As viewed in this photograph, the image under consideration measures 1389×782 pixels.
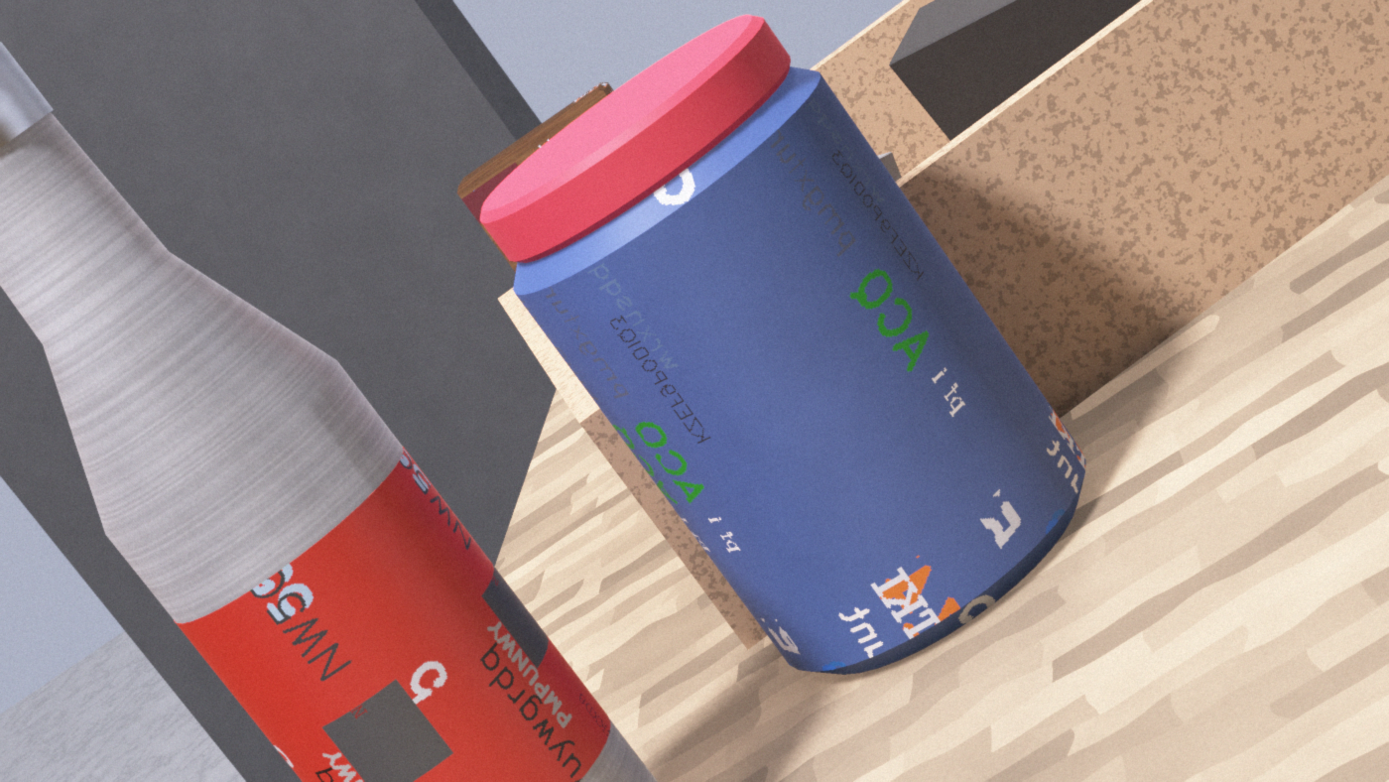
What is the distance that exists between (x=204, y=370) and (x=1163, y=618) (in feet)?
0.662

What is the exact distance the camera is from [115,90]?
286.7cm

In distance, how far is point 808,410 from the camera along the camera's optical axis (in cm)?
60.0

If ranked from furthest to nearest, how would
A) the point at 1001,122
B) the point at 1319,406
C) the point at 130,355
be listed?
the point at 1001,122
the point at 1319,406
the point at 130,355

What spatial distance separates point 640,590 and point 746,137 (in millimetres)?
244

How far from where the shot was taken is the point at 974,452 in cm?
61.1

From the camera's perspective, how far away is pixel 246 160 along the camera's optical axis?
288.2cm

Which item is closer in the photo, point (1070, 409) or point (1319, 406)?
point (1319, 406)

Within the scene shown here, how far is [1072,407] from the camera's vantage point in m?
0.702

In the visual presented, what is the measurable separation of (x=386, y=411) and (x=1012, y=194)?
2.307 metres

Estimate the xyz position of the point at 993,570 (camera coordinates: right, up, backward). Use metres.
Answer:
(0.068, -0.041, -0.612)

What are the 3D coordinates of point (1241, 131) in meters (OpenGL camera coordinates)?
(0.142, 0.067, -0.698)

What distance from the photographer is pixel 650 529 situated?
859mm

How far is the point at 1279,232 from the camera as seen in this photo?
0.703 meters

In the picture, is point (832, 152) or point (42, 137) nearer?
point (42, 137)

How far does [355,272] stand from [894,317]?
2.347 metres

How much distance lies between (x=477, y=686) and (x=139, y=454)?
8.3 centimetres

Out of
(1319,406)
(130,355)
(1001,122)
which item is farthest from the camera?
(1001,122)

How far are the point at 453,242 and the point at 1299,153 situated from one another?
2.237 meters

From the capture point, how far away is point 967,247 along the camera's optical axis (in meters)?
0.691

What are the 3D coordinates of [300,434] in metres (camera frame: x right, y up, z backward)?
(-0.079, -0.009, -0.540)

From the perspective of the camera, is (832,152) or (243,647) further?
(832,152)

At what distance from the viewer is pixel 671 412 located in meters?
0.608
